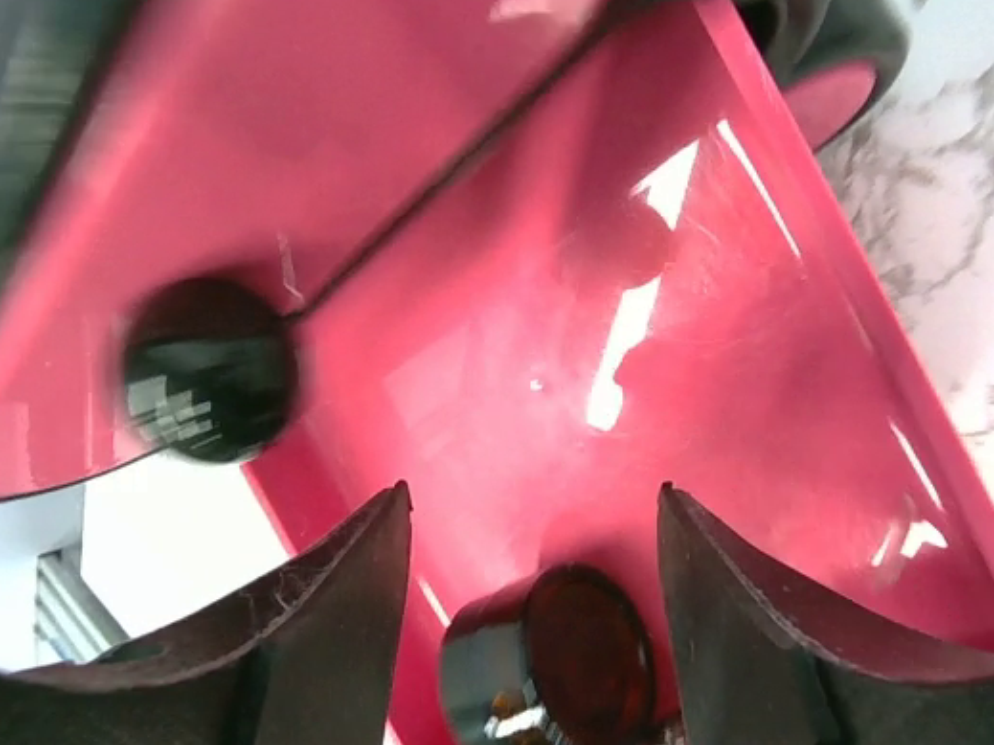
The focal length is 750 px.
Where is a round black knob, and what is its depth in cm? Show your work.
Location: (211, 366)
Endpoints: (210, 278), (210, 462)
Apparent span = 462 - 278 = 184 px
Real span ≈ 2.9 cm
Distance = focal length · real span / apparent span = 750 · 2.9 / 184 = 11.8 cm
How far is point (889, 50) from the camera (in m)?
0.158
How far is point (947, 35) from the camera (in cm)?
18.2
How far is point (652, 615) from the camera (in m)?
0.185
